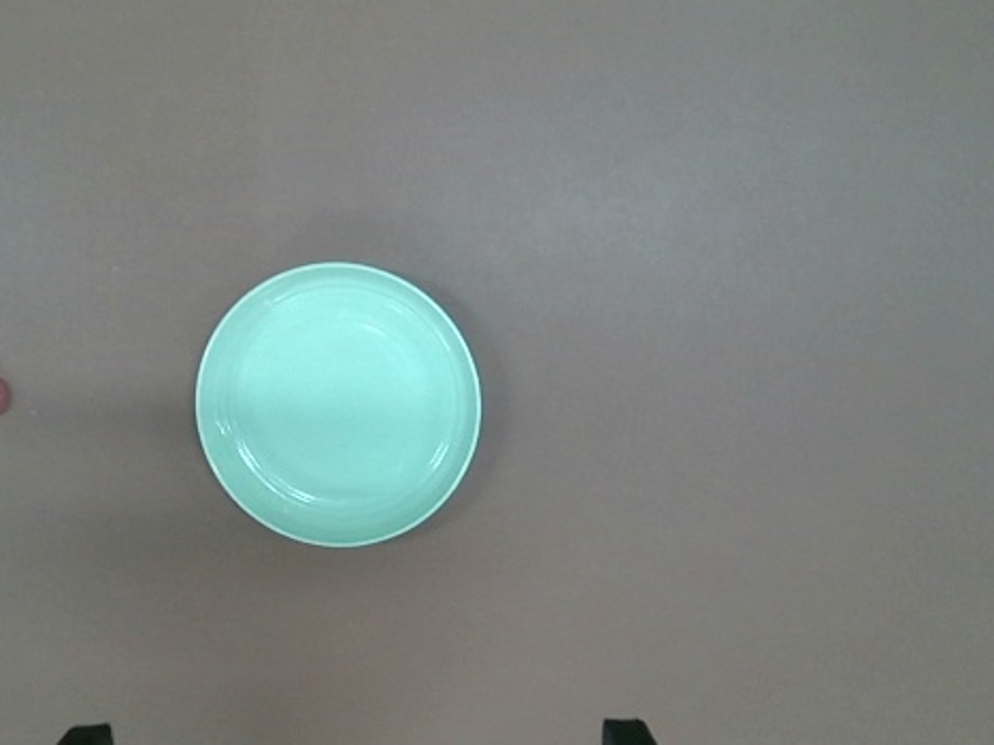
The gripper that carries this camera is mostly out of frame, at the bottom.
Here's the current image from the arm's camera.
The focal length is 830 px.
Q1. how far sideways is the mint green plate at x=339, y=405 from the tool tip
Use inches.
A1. 1.5 inches left.

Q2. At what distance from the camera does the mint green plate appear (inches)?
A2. 23.3 inches.

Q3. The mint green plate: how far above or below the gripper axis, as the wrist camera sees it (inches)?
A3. 1.2 inches up.

